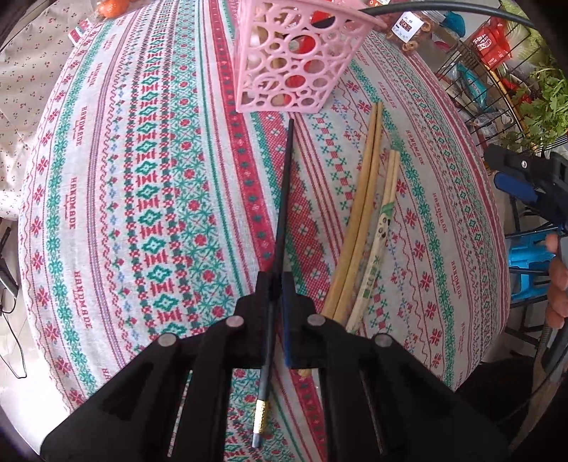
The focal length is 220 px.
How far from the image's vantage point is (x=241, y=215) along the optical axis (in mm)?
132

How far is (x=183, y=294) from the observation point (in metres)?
0.116

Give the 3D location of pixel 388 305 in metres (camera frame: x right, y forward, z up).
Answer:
(0.085, 0.138, -0.061)

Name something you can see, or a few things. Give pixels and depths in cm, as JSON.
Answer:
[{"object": "cloth", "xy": [142, 178], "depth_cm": 12.4}, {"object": "pink basket", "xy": [295, 60], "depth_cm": 10.3}, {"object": "black chopstick", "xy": [282, 199], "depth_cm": 13.6}]

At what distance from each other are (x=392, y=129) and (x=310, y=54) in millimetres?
123

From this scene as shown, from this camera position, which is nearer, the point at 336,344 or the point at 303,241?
the point at 336,344

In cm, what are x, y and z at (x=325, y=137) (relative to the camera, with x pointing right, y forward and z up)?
(3.9, 15.7, 6.7)

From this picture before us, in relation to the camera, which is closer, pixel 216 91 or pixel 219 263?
pixel 219 263

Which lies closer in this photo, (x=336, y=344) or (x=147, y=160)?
(x=336, y=344)

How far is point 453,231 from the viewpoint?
0.167 m

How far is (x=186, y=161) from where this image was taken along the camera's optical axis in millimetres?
132

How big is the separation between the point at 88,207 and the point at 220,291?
11.0cm

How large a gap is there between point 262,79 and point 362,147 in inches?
3.82

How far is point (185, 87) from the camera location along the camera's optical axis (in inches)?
5.62

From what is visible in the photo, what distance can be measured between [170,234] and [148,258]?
21 millimetres

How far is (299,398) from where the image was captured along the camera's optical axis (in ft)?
0.368

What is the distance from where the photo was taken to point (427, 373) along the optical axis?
0.042 meters

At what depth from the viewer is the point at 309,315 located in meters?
0.077
